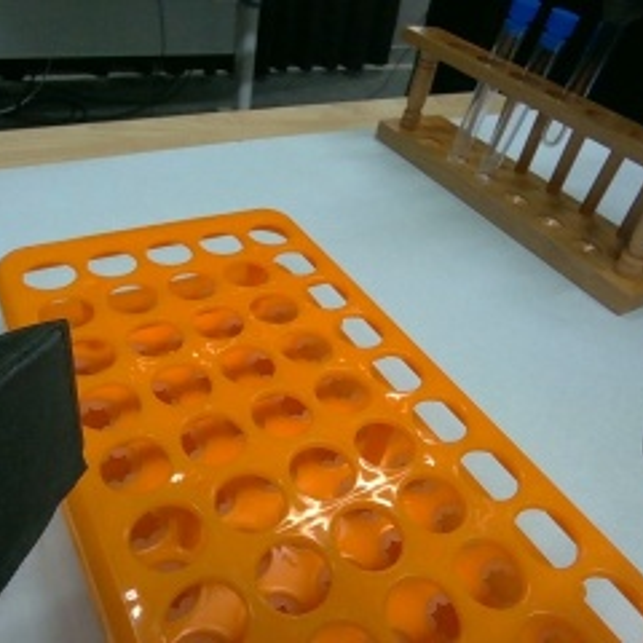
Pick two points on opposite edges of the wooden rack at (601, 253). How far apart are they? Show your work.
Real size ~ 8.9 cm
Edge pixels: (509, 235), (576, 98)
Size in the image = sqrt((576 - 509)**2 + (235 - 98)**2) = 153 px
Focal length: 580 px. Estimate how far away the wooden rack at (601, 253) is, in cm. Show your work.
Distance from the camera = focal length * real size / size in the image = 580 * 8.9 / 153 = 33.7 cm
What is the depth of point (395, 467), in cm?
16.8
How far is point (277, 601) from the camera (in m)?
0.135
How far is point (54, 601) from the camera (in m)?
0.171
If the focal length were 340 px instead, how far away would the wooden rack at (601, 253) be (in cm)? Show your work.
Distance from the camera = focal length * real size / size in the image = 340 * 8.9 / 153 = 19.8 cm
